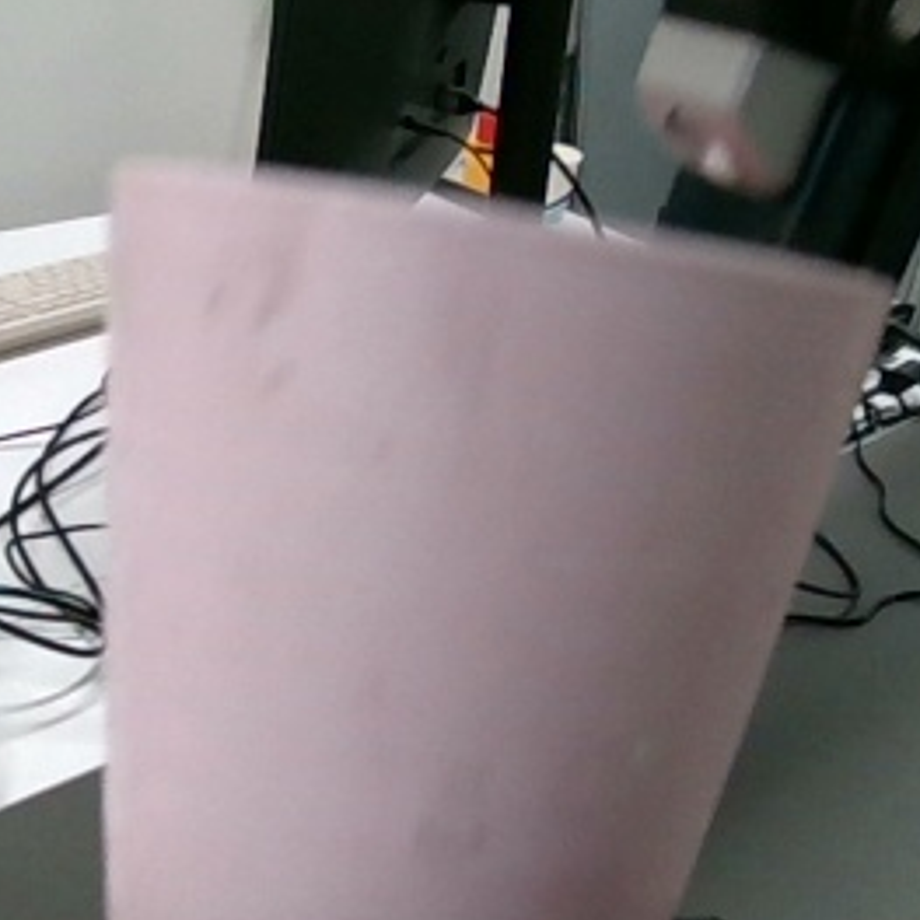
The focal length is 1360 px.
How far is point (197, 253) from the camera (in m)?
0.100
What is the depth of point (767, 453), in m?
0.104
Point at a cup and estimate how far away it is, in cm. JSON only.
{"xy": [456, 659], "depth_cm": 10.5}
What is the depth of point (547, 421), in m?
0.098
